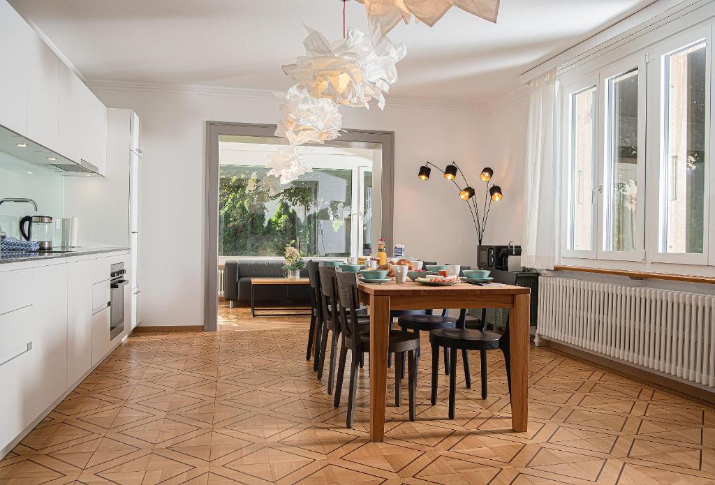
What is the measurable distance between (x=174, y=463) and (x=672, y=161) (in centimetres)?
382

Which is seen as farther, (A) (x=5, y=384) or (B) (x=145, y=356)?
(B) (x=145, y=356)

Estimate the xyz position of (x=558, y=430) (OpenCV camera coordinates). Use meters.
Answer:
(1.08, 1.01, 3.09)

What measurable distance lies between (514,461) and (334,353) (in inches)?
53.3

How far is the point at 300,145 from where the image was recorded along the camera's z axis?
18.0 ft

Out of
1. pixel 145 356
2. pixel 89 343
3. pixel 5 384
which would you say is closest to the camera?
pixel 5 384

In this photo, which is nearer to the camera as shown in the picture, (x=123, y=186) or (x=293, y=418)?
(x=293, y=418)

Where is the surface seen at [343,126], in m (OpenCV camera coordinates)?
(-0.17, -1.36, 6.74)

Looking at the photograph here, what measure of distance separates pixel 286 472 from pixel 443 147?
526 cm

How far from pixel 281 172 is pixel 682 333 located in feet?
11.2

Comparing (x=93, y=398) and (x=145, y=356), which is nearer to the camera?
(x=93, y=398)

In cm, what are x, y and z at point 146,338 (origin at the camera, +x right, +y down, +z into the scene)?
(-217, 99, 588)

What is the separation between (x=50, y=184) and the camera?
5262mm

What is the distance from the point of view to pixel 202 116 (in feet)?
21.1

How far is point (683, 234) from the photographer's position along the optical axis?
404 cm

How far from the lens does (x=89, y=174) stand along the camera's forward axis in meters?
5.49

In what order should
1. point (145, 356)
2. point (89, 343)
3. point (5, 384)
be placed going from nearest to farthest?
point (5, 384) < point (89, 343) < point (145, 356)

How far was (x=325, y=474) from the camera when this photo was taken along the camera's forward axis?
2469mm

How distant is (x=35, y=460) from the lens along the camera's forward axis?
261cm

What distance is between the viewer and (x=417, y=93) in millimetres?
6719

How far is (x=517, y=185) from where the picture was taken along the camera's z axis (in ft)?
20.8

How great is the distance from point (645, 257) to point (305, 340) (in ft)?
10.7

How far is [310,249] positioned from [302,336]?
3.91 meters
